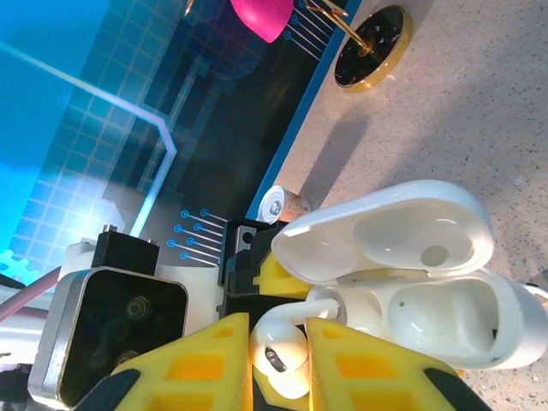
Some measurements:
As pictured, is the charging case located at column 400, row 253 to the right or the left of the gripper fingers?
Right.
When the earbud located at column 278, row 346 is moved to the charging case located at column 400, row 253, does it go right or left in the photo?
Right.
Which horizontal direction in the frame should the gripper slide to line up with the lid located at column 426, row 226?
Right.
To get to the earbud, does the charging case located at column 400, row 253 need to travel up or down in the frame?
Down.
